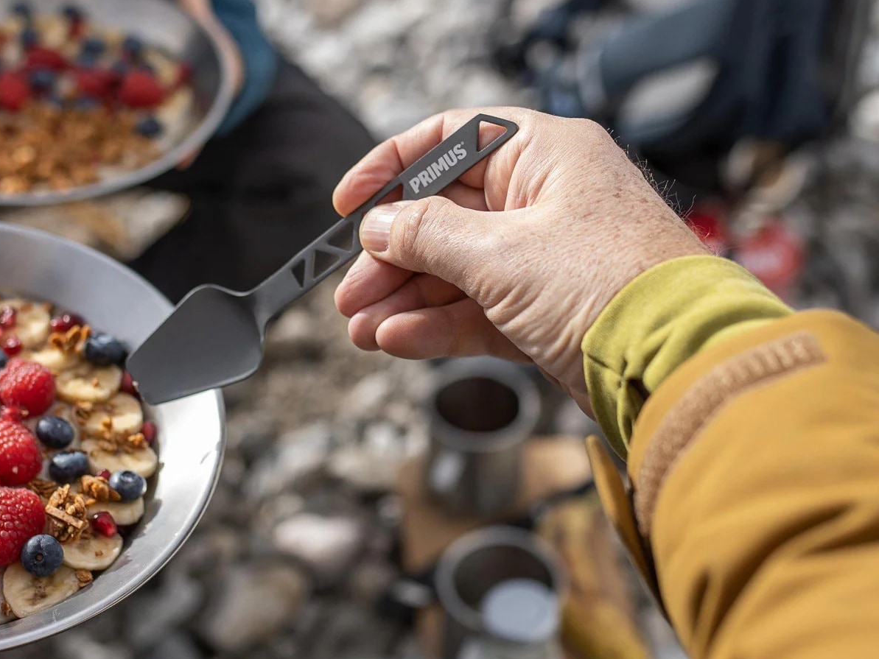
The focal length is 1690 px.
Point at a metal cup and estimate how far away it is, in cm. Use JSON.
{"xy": [480, 437], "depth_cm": 97.9}
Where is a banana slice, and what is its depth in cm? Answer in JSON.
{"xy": [36, 589], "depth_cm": 62.8}
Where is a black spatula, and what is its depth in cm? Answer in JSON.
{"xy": [244, 318], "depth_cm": 66.8}
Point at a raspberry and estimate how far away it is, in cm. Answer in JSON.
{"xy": [7, 523], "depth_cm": 63.0}
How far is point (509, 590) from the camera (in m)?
0.924
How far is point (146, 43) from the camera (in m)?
0.995
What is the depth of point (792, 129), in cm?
113.8
